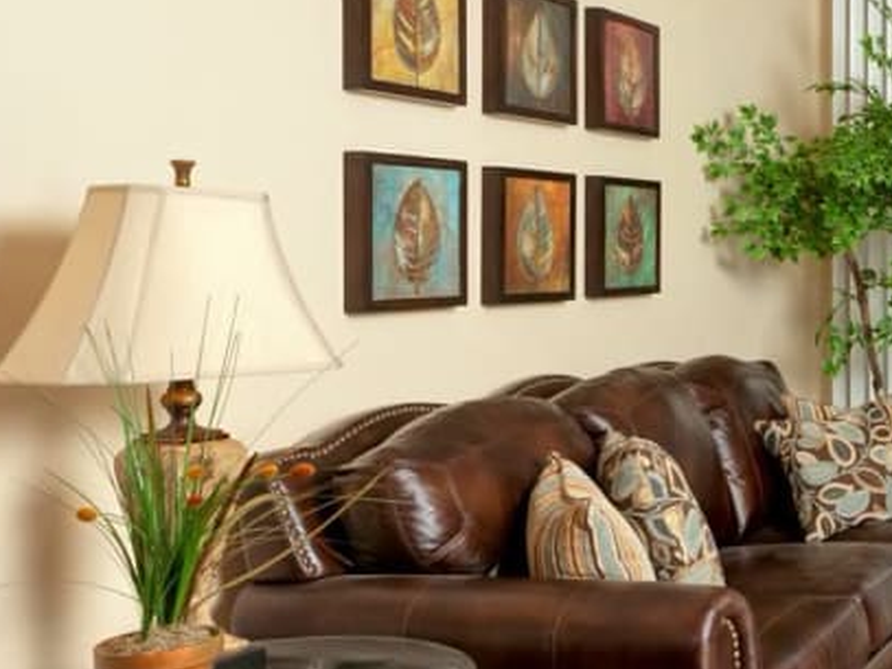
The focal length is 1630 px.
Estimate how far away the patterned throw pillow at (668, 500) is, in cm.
353.9
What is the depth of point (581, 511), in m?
3.131
